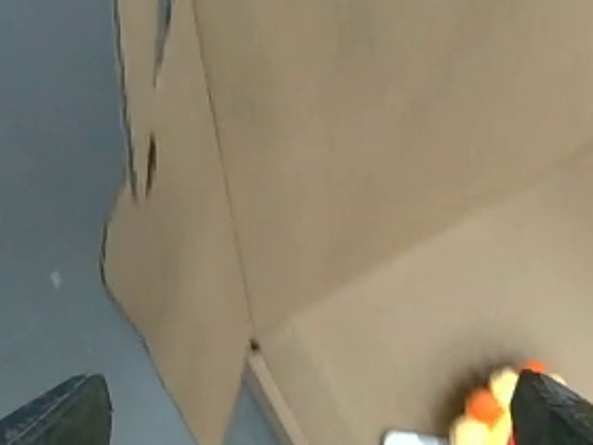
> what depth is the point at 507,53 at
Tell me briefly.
Approximately 0.243 meters.
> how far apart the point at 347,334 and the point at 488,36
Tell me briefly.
Estimated: 0.179 meters.
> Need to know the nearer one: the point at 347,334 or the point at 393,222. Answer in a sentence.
That's the point at 393,222.
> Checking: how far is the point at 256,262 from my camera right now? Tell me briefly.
0.278 meters or so.
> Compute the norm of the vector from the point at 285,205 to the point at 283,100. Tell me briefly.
Approximately 0.055 meters.
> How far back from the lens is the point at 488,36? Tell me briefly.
Close to 0.228 meters.
